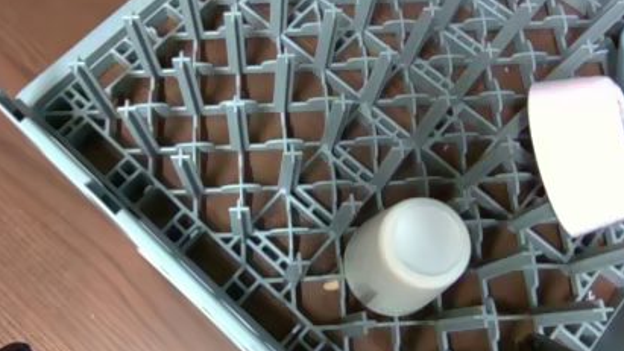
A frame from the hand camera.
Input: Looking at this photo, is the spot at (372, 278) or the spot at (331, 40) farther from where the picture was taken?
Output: the spot at (331, 40)
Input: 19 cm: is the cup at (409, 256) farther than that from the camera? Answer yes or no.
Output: yes
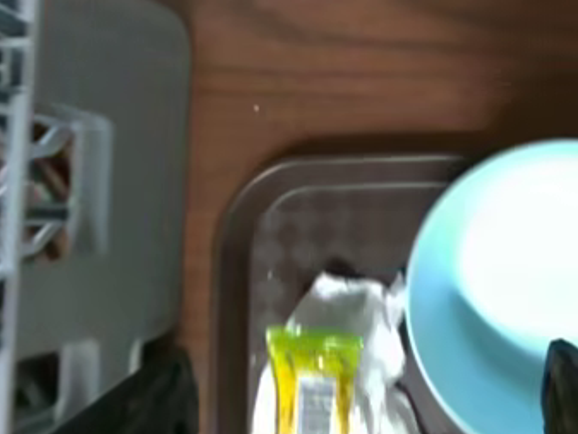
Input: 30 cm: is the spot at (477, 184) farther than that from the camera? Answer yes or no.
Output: no
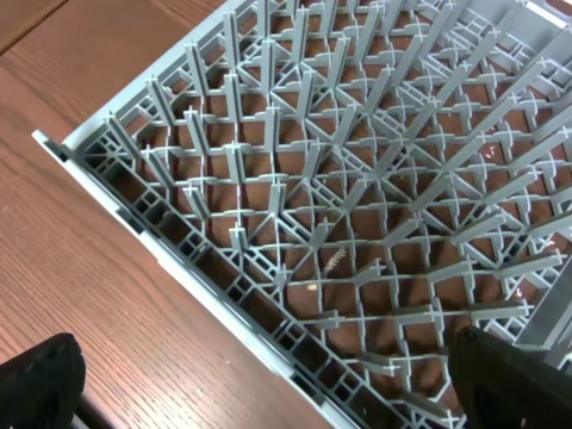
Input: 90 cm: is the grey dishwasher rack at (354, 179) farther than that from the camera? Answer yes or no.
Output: no
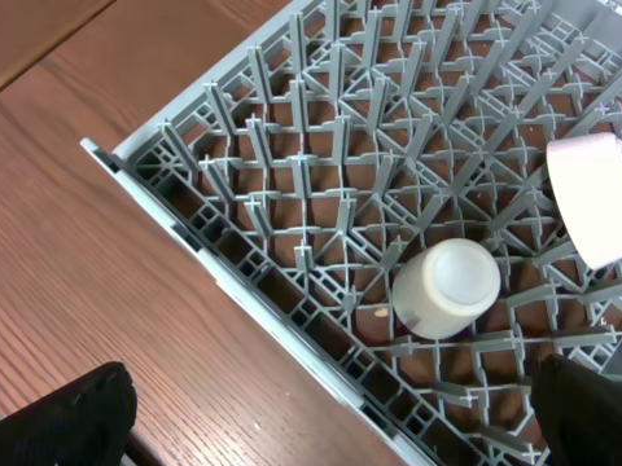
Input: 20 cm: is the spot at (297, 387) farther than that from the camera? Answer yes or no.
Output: yes
